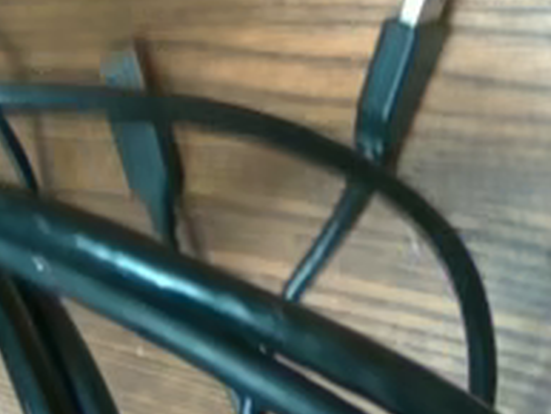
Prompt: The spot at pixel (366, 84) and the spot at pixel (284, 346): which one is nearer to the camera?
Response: the spot at pixel (284, 346)

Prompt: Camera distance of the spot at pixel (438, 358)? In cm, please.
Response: roughly 21.3 cm

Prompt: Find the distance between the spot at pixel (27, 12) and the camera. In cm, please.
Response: roughly 27.1 cm

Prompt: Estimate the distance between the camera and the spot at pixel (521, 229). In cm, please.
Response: roughly 19.9 cm

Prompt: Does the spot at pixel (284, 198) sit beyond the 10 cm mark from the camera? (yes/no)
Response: yes

